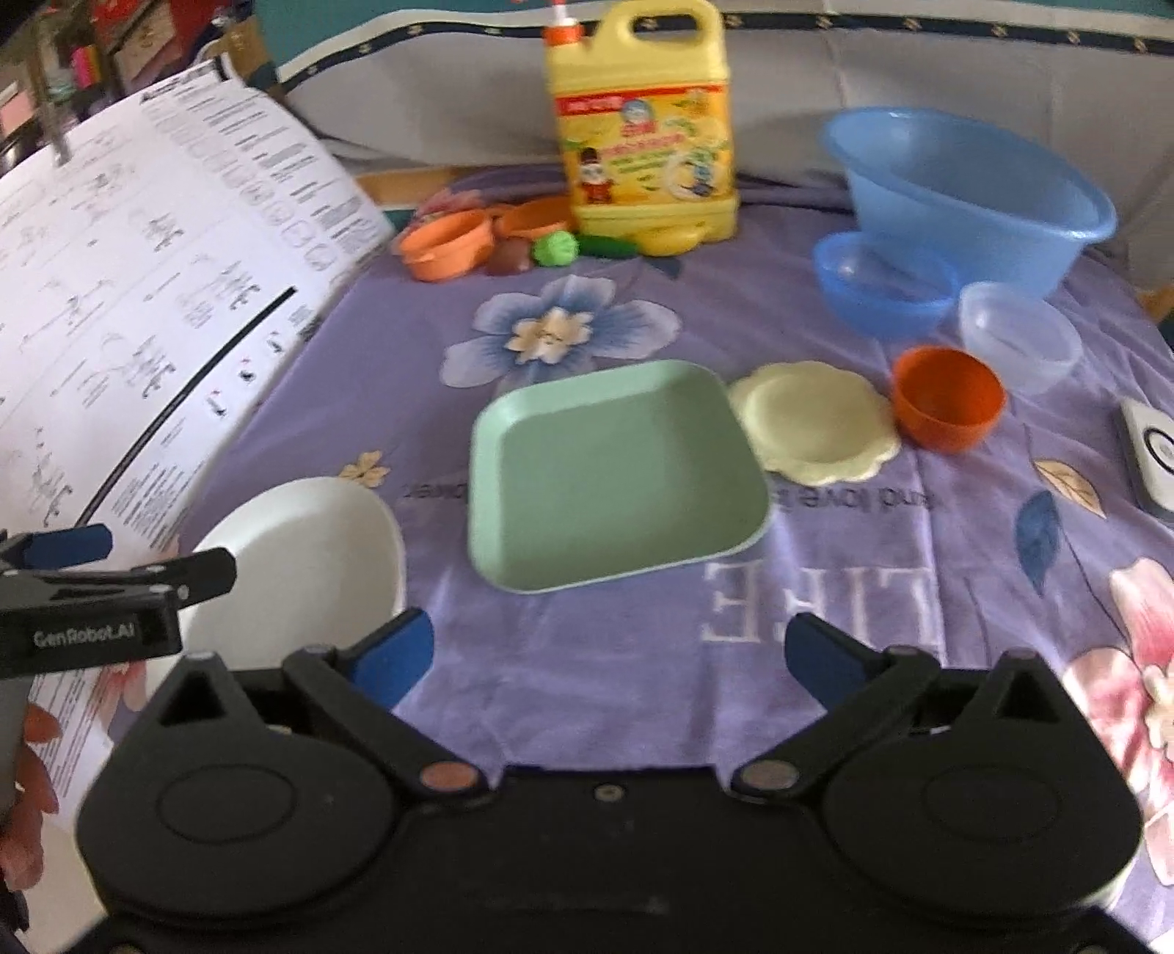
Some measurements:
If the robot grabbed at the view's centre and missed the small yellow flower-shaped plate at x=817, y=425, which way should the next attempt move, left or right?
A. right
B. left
A. right
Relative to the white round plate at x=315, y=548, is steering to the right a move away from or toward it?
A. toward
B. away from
B. away from
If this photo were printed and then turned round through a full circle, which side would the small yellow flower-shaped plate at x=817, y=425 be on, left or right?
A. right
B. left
A. right
